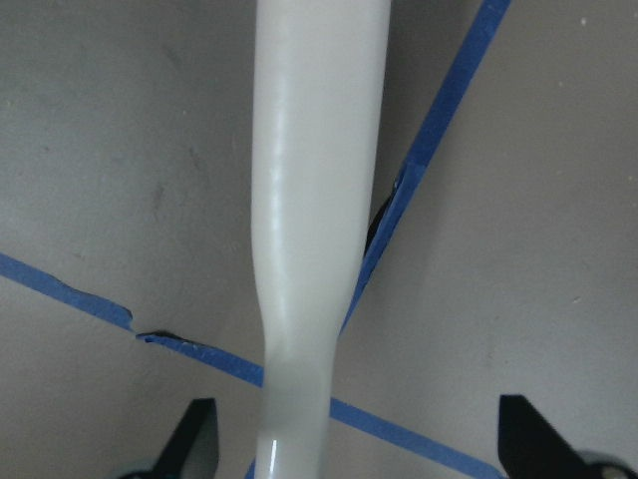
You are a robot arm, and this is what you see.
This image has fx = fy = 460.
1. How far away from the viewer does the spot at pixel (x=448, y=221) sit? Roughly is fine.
20 centimetres
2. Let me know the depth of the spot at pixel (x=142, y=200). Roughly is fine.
20 centimetres
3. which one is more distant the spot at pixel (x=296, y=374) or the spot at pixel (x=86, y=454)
the spot at pixel (x=86, y=454)
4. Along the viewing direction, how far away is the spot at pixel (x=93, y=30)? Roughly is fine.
18 centimetres
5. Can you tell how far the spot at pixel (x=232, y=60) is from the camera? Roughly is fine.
18 centimetres
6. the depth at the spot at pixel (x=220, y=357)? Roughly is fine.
21 centimetres
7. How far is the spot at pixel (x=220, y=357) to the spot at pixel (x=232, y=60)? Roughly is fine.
13 centimetres
